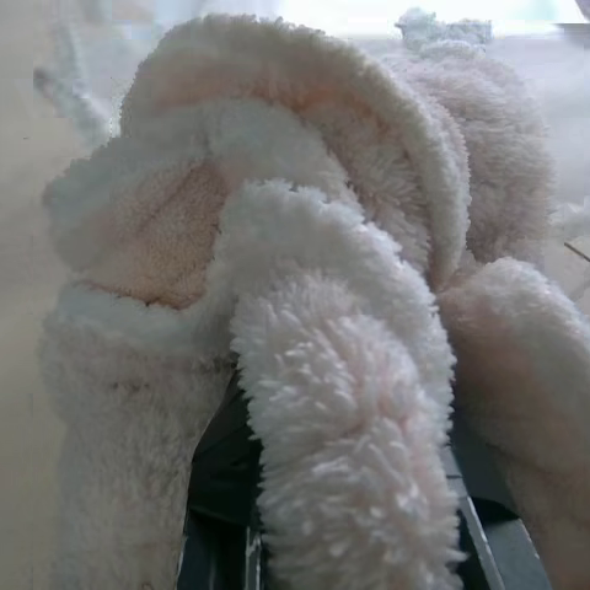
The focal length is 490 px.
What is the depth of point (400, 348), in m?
0.06
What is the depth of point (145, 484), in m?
0.08
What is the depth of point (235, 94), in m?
0.08
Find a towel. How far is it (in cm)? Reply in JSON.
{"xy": [314, 212], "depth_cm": 6.2}
